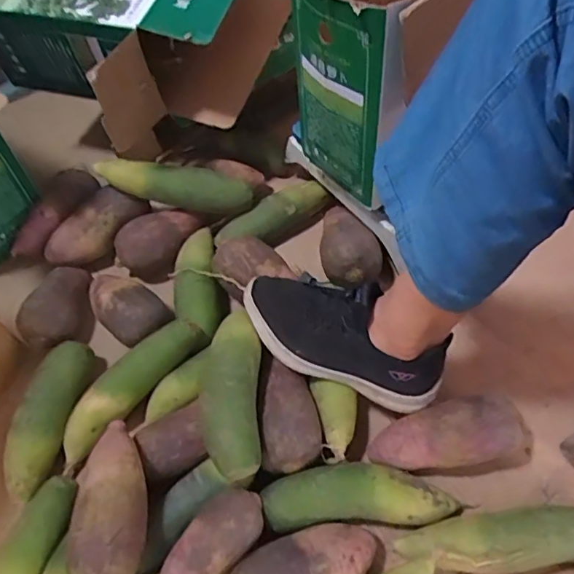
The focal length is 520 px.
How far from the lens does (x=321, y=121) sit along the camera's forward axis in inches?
24.37

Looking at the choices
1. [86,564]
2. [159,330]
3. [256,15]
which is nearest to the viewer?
[86,564]

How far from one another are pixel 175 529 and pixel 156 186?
0.434m

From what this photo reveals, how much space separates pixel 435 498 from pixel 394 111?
397mm

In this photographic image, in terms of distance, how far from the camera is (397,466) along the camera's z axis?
0.552 metres

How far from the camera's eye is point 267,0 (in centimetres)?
91.0

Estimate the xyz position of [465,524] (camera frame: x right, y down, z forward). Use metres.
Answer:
(0.176, 0.234, 0.511)

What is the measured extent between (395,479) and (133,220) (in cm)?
48.0

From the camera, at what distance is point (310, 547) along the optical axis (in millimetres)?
491

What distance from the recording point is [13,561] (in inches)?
20.58

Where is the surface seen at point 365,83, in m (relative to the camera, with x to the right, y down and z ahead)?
(0.078, -0.203, 0.520)

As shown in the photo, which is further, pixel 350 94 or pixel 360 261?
pixel 360 261

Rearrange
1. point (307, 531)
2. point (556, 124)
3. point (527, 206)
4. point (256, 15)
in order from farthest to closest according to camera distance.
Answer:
point (256, 15), point (307, 531), point (527, 206), point (556, 124)

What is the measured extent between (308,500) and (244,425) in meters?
0.099

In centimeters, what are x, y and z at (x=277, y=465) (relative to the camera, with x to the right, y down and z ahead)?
(-1.0, 18.6, 54.5)

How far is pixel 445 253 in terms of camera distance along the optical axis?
0.413 metres

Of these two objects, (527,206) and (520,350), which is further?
(520,350)

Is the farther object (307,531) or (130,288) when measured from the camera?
(130,288)

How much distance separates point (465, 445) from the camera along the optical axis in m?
0.536

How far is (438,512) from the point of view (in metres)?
0.525

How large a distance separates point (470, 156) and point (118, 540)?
0.441 meters

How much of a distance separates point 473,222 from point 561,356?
1.115 ft

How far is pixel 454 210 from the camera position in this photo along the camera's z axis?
387mm
